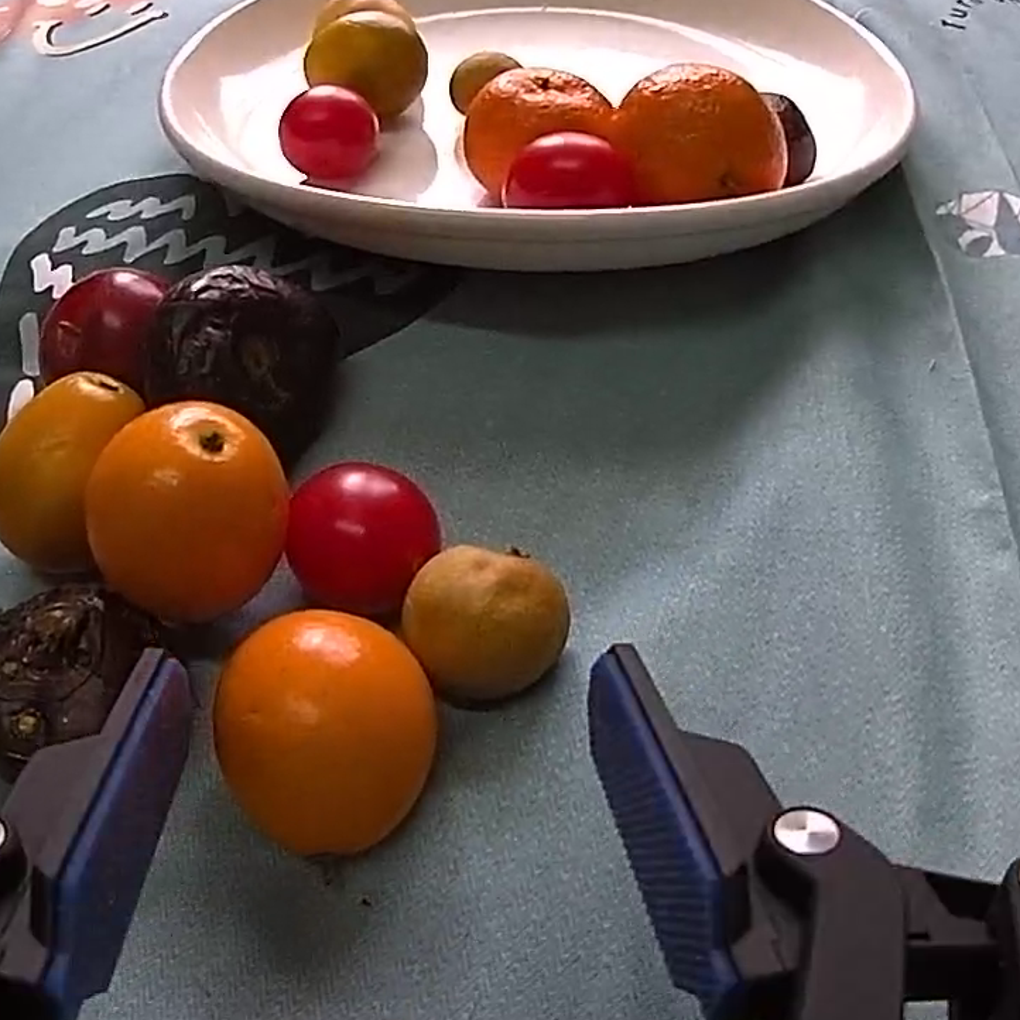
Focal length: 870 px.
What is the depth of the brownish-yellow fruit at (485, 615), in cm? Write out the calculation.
Actual size ≈ 2.8 cm
Edge pixels: (440, 550), (532, 684)
Apparent size = √((532 - 440)² + (684 - 550)²) = 163 px
Distance = focal length · actual size / apparent size = 870 · 2.8 / 163 = 14.9 cm
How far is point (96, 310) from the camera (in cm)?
18.8
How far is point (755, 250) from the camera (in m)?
0.215
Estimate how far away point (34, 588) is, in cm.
17.5
